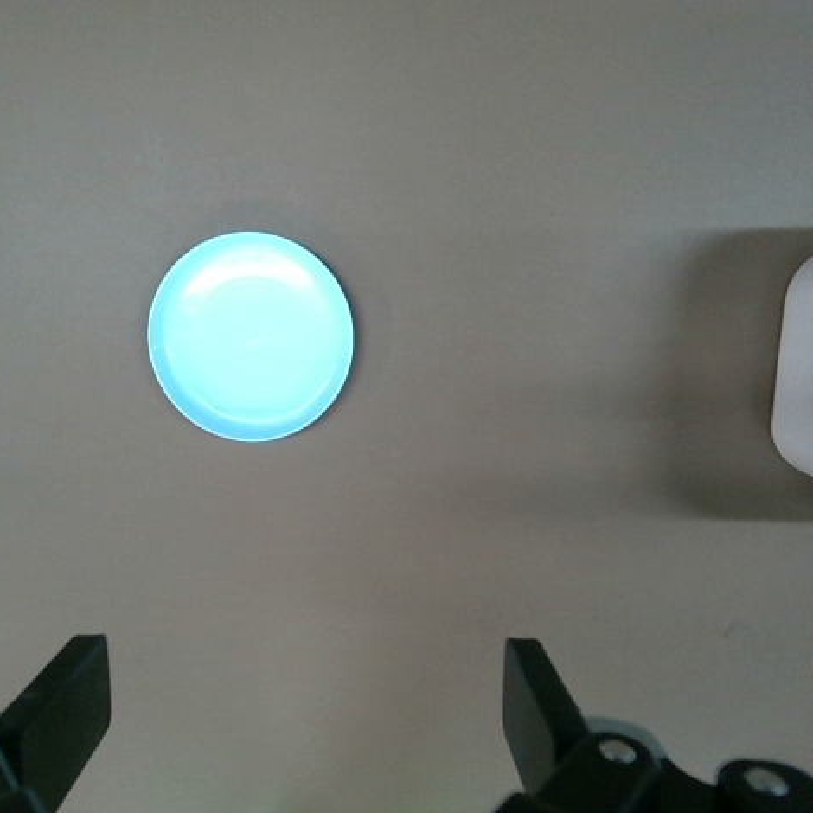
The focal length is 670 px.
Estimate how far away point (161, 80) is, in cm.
58.2
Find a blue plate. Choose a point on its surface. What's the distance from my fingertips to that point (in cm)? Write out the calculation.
Where the fingertips would meet: at (306, 676), depth ≈ 16.4 cm
Blue plate: at (251, 338), depth ≈ 60.7 cm
Forward = object depth - fingertip depth = 60.7 - 16.4 = 44.3 cm
Right of the fingertips ≈ -7.7 cm
Down from the fingertips ≈ -13.9 cm
Straight-line distance = sqrt(forward^2 + right^2 + down^2) = sqrt(44.3^2 + (-7.7)^2 + (-13.9)^2) = 47.1 cm
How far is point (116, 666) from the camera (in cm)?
67.8
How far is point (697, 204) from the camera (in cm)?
56.9
